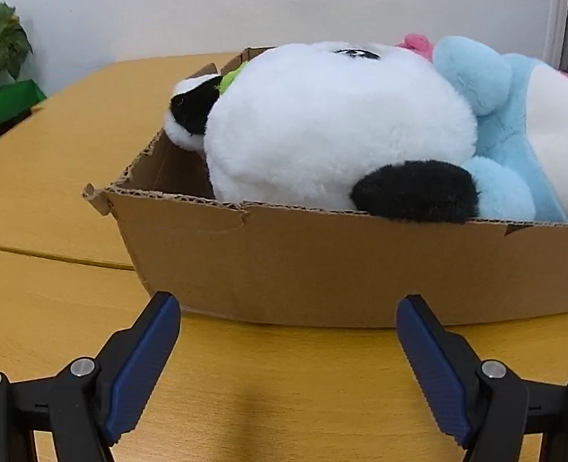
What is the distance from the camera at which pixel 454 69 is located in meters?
0.141

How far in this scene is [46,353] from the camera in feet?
0.532

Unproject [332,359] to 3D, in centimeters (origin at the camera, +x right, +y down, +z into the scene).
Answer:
(2.4, 6.7, 17.1)

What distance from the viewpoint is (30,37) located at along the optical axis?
0.783 m

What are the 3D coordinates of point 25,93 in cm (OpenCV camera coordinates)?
(-84.8, -42.5, 84.3)

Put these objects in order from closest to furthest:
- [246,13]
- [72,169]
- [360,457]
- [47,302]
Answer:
1. [360,457]
2. [47,302]
3. [72,169]
4. [246,13]

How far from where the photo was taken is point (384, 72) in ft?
0.452

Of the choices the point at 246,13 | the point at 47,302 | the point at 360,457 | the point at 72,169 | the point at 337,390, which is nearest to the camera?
the point at 360,457

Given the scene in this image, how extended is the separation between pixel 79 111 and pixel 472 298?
59.7 cm

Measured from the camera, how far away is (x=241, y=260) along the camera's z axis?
150 mm

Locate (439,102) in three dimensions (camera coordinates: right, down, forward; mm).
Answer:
(70, -57, 138)

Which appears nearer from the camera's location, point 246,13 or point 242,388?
point 242,388

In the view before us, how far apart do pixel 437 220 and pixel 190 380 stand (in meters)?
0.136

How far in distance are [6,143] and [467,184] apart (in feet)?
1.943

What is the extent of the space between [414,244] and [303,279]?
0.167 feet

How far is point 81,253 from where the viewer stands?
0.740 feet

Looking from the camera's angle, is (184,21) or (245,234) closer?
(245,234)

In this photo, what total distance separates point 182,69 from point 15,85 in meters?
0.666

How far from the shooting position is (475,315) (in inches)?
6.81

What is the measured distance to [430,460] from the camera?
4.84 inches

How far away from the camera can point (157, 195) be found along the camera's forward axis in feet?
0.431

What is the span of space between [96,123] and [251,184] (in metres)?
0.418

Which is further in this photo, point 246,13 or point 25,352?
point 246,13
